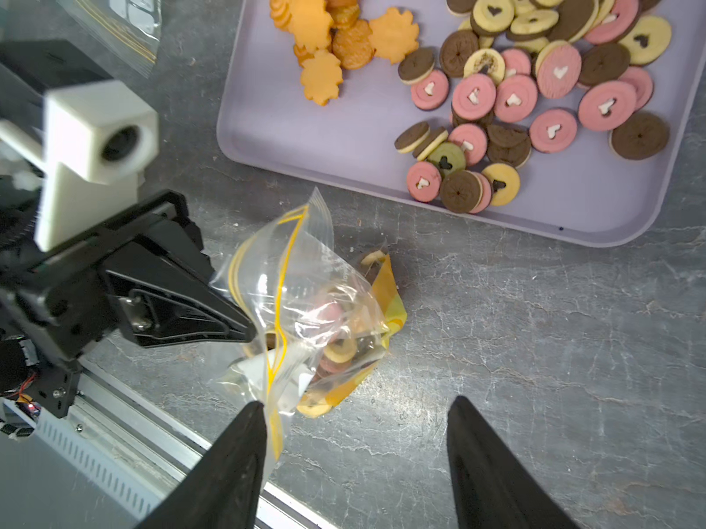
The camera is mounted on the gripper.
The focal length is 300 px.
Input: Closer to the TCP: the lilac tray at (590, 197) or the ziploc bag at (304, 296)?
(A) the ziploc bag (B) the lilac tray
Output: A
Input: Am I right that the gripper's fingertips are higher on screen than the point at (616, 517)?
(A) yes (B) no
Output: A
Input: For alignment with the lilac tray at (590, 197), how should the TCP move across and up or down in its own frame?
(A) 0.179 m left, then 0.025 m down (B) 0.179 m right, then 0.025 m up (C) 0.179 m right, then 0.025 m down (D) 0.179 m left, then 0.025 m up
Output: B
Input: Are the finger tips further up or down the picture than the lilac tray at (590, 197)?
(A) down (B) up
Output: A
